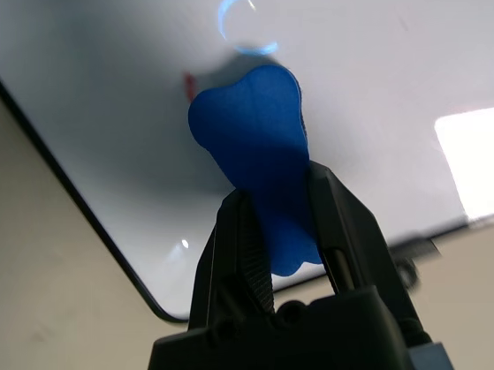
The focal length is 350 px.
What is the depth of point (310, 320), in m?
0.063
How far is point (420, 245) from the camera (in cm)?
18.1
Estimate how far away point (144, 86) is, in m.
0.141
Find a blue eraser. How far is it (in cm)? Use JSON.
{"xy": [248, 123], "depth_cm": 12.2}
